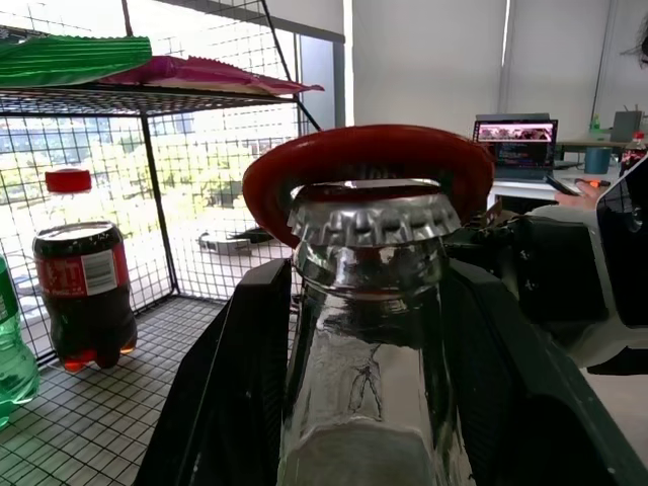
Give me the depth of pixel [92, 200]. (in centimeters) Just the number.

30.6

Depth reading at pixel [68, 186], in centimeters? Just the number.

28.9

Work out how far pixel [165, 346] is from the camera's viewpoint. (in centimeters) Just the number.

35.1

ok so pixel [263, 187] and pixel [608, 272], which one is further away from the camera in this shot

pixel [608, 272]

